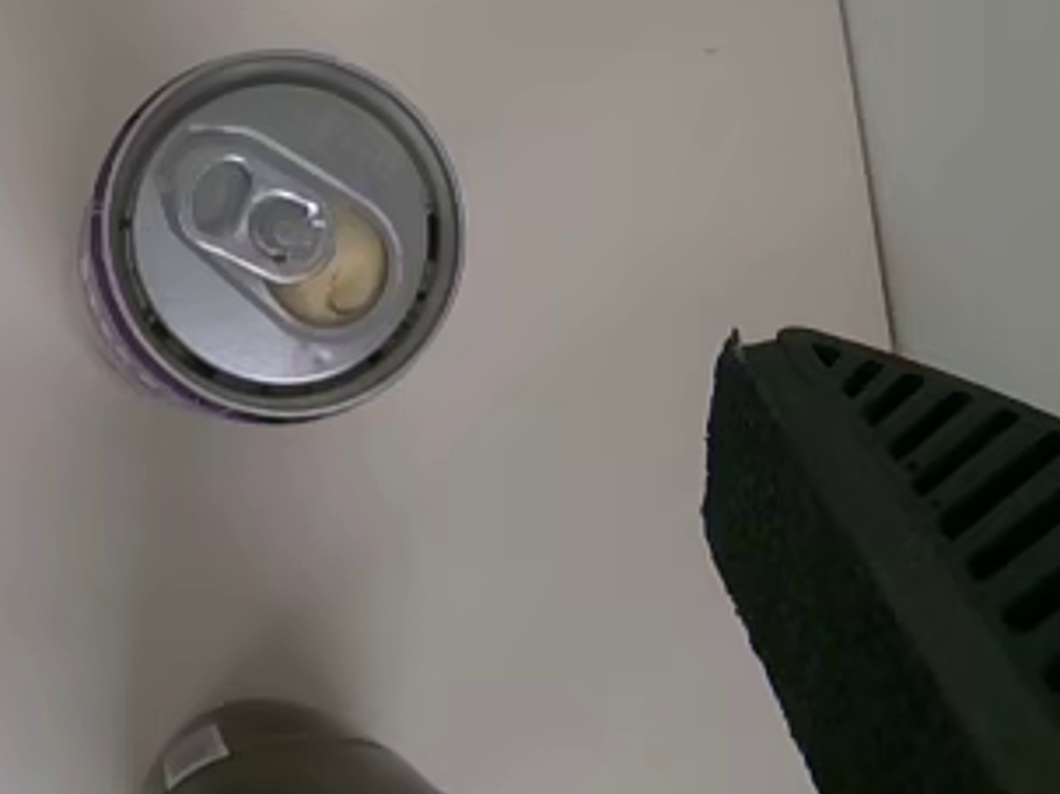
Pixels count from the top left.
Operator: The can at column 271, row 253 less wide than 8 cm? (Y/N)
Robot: Y.
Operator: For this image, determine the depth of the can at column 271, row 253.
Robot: 204 mm.
